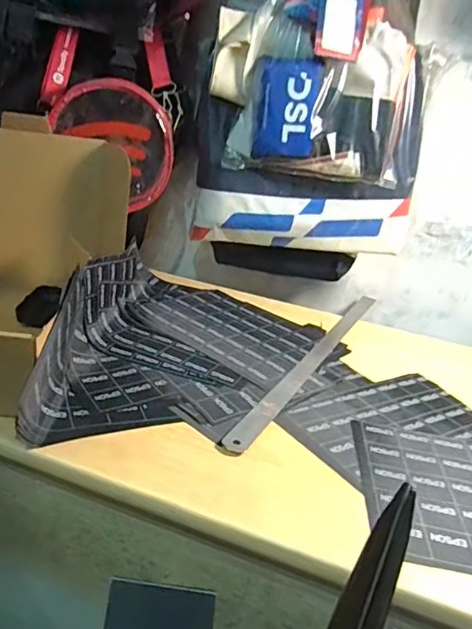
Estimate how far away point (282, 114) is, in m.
0.800
